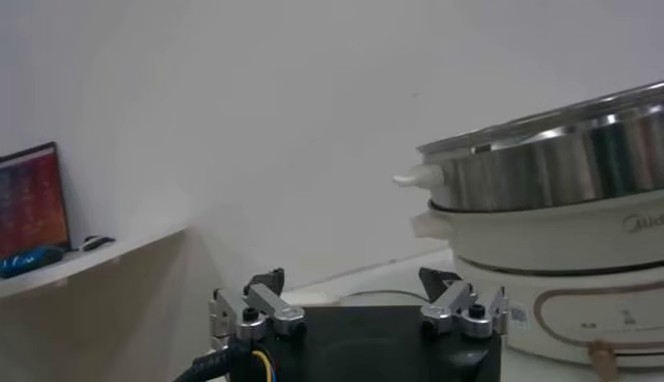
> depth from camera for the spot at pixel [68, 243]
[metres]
~0.748 metres.
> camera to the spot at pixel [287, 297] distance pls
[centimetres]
~70.1 centimetres.
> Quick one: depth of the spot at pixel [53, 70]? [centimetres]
~74.2 centimetres.
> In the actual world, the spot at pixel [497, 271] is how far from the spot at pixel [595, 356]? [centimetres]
~9.4 centimetres.
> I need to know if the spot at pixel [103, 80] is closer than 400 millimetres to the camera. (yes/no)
No.
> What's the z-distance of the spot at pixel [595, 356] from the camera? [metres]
~0.261 metres.
